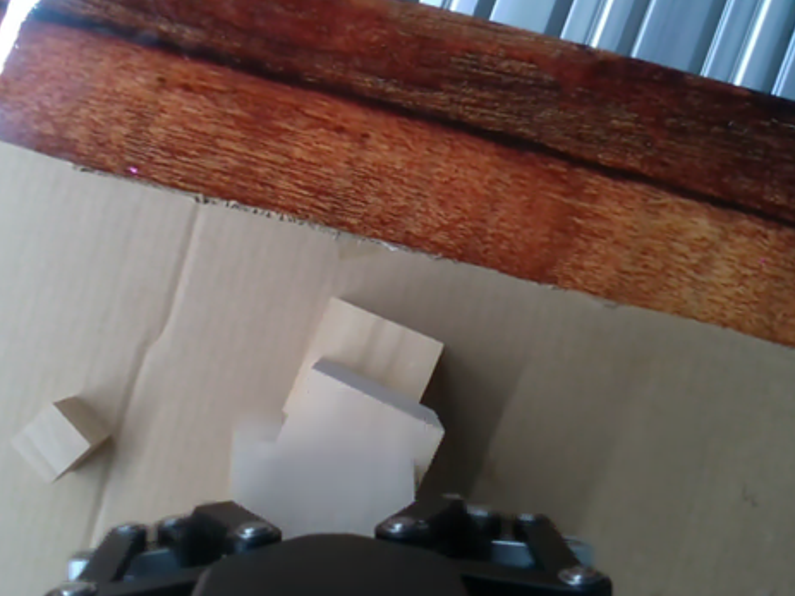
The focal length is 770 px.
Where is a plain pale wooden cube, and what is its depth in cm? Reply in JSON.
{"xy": [64, 435], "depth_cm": 40.2}
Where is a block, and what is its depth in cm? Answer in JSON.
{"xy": [380, 349], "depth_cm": 36.5}
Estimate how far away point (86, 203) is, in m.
0.436
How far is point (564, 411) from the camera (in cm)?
42.1
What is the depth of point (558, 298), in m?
0.423
